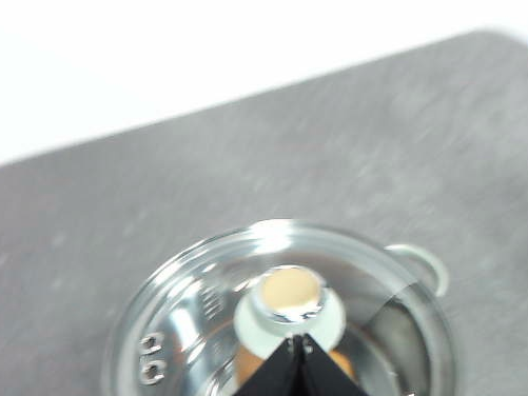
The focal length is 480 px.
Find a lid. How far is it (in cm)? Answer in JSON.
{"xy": [212, 313], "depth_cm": 40.0}
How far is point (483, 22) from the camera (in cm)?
101.4
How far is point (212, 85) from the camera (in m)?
0.778
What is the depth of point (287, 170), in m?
0.696
